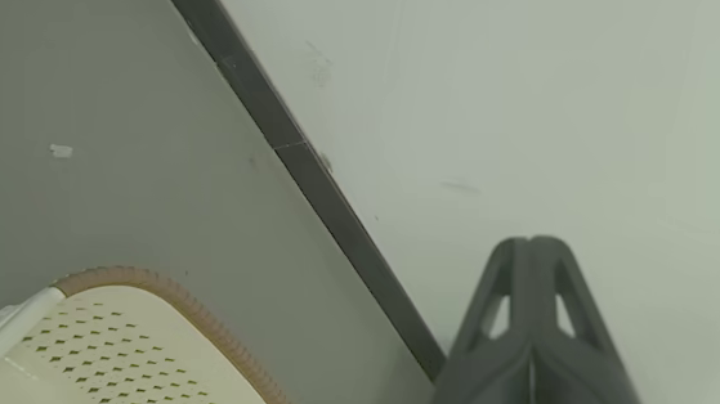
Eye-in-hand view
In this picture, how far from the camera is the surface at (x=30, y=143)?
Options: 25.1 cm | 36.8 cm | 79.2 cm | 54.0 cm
54.0 cm
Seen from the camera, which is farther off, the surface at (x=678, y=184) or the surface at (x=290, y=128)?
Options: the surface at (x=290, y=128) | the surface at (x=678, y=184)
the surface at (x=290, y=128)
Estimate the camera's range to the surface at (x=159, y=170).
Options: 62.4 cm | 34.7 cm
62.4 cm
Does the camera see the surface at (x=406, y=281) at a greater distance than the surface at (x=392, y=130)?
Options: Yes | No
Yes
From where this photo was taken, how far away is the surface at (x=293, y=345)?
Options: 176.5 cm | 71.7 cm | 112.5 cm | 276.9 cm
71.7 cm
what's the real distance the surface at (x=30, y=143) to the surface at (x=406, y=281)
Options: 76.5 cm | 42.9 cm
42.9 cm
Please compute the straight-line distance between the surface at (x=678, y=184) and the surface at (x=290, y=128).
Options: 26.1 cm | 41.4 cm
41.4 cm
